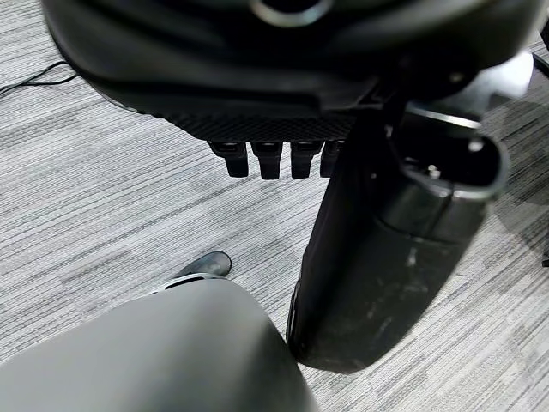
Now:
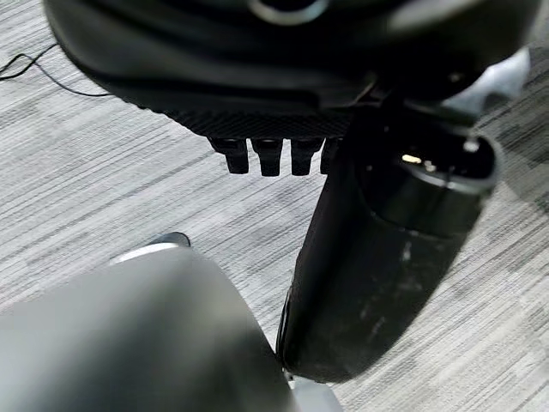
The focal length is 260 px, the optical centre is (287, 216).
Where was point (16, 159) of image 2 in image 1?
[52, 170]
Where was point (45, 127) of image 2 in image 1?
[85, 139]
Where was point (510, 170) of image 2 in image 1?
[501, 206]
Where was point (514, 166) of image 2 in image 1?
[503, 203]
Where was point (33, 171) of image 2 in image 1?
[71, 184]
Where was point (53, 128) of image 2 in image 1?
[95, 141]
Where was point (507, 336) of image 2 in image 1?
[497, 349]
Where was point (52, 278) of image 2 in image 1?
[89, 297]
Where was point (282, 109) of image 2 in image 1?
on the gripper
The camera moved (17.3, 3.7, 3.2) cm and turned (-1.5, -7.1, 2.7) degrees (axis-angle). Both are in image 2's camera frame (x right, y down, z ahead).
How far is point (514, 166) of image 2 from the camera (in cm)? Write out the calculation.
Match in image 1: (503, 203)
Lens distortion: small
With the camera's turn undone = (503, 203) rotated by (1.5, 7.1, -2.7) degrees = (563, 182)
Parallax in x = 563 − 514 = 49 px
Pixels from centre = 563 − 287 = 276 px
Depth = (focal length × move right − pixels from centre × move ahead) / parallax = (260 × 17.3 − 276 × 3.2) / 49 = (4498 − 883.2) / 49 = 3614.8 / 49 = 73.8 cm
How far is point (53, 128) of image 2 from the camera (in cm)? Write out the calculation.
Match in image 1: (95, 141)
Lens distortion: small
With the camera's turn undone = (95, 141) rotated by (1.5, 7.1, -2.7) degrees = (137, 148)
Parallax in x = 137 − 53 = 84 px
Pixels from centre = 137 − 287 = -150 px
Depth = (focal length × move right − pixels from centre × move ahead) / parallax = (260 × 17.3 − (-150) × 3.2) / 84 = (4498 − (-480)) / 84 = 4978 / 84 = 59.3 cm
